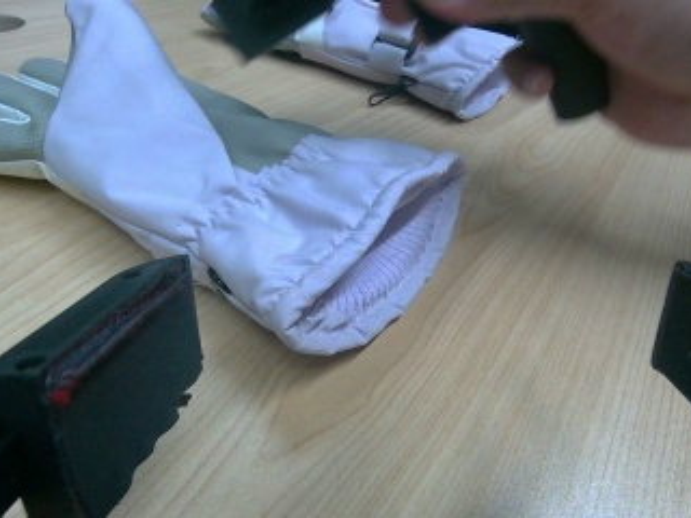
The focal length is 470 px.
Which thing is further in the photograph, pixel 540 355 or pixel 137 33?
pixel 137 33

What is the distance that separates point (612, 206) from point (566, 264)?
6.7 centimetres

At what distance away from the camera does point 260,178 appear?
17.4cm

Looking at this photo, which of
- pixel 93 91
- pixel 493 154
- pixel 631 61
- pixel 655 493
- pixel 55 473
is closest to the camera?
pixel 55 473

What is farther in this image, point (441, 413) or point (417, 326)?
point (417, 326)

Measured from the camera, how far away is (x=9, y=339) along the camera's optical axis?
151 millimetres

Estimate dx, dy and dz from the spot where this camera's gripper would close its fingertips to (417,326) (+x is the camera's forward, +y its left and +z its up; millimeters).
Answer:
(53, -7, -17)

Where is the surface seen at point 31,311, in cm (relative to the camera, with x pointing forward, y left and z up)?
(15.9, 10.1, -1.7)

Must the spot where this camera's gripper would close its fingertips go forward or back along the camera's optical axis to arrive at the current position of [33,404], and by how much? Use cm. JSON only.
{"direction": "back", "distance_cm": 5.6}

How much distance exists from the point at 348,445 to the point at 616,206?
0.645 ft

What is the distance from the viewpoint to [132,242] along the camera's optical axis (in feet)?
0.621

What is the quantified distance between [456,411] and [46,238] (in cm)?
16.4

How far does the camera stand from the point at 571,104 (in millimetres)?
176

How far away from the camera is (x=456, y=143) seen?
10.91 inches

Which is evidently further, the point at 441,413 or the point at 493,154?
the point at 493,154

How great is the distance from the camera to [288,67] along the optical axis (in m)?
0.348

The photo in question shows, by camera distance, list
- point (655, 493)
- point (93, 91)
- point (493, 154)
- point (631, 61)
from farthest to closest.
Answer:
1. point (493, 154)
2. point (93, 91)
3. point (631, 61)
4. point (655, 493)

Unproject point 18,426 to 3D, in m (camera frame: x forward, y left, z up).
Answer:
(0.057, 0.038, -0.019)

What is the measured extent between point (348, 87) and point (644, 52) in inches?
8.43

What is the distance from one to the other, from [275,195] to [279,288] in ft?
0.142

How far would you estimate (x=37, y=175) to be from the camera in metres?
0.203

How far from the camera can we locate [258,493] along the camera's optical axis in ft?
0.390

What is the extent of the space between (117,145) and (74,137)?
1.7 centimetres

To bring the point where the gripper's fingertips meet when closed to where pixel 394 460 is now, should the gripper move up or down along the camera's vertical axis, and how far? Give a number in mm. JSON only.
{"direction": "down", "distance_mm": 48}

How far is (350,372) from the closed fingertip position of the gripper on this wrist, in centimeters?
4.9

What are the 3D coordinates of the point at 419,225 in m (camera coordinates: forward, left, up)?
(0.181, -0.029, 0.013)

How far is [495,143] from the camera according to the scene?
28.1 centimetres
